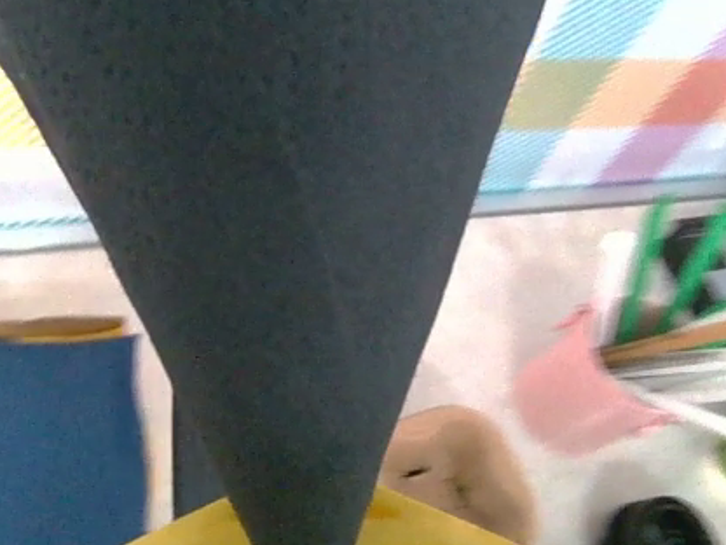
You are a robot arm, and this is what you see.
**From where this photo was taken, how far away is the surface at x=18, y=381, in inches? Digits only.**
17.5

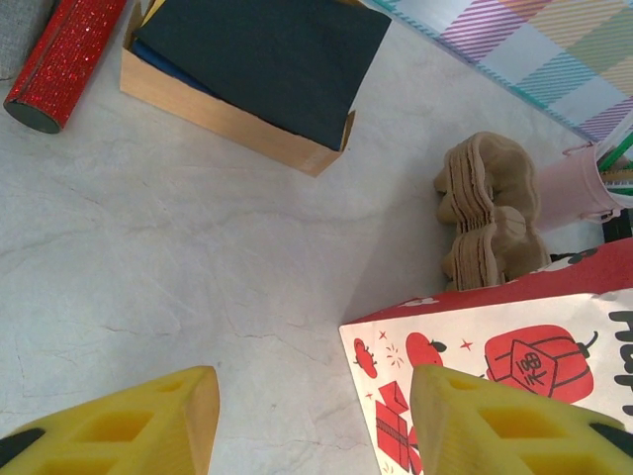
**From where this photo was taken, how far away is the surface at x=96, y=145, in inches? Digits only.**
12.8

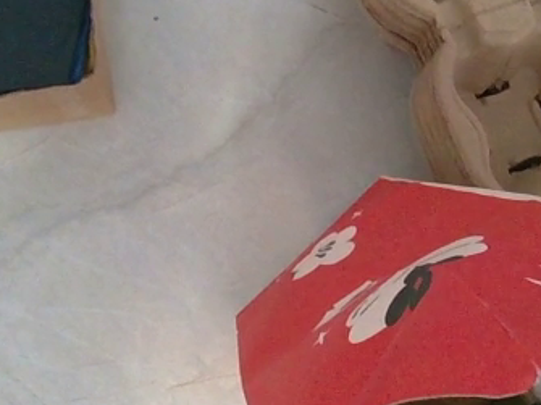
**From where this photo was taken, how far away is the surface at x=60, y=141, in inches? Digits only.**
14.6

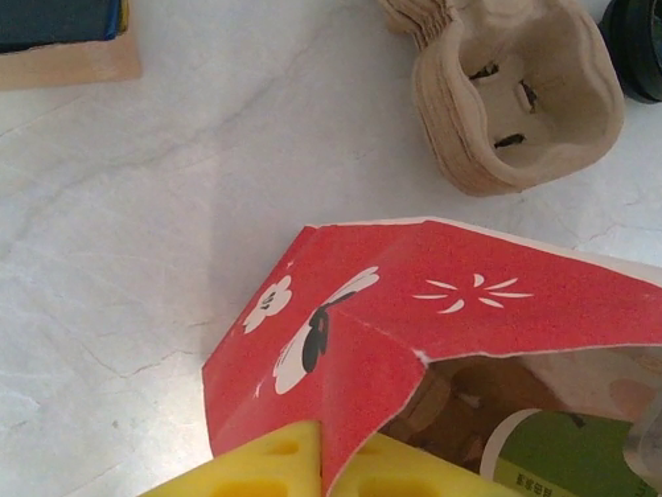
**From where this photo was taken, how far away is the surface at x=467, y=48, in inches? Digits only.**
11.7

